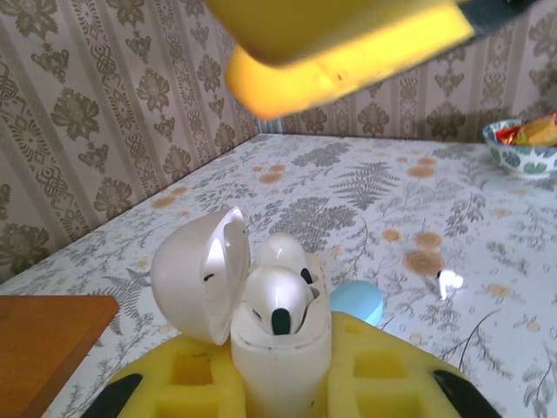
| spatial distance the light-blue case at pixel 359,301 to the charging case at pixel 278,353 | 23.1 centimetres |
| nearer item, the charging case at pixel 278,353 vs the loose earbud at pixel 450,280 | the charging case |
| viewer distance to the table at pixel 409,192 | 46.5 centimetres |
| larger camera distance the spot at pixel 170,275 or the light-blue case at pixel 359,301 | the light-blue case at pixel 359,301 |
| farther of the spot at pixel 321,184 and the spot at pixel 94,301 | the spot at pixel 321,184 |
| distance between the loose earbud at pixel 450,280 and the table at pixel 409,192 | 18.7 centimetres |
